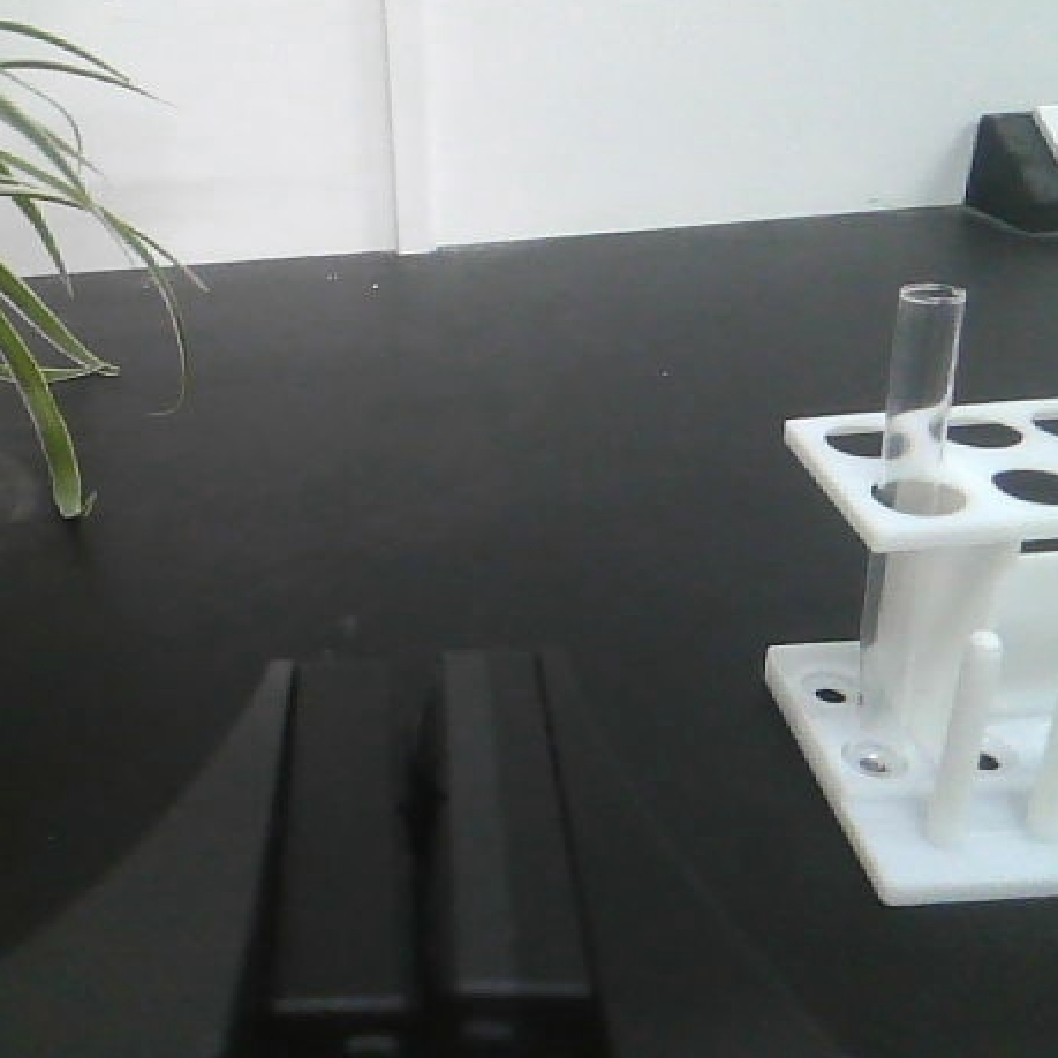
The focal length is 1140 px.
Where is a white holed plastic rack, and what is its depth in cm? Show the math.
Position in the image: (1017, 771)
Edges: (969, 406), (969, 900)
Size in the image = 900 − 406 = 494 px
Real size ≈ 14.1 cm
Depth = focal length × real size ÷ size in the image = 1140 × 14.1 ÷ 494 = 32.5 cm
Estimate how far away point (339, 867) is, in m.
0.087
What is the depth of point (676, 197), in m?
0.870
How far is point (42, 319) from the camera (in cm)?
59.9
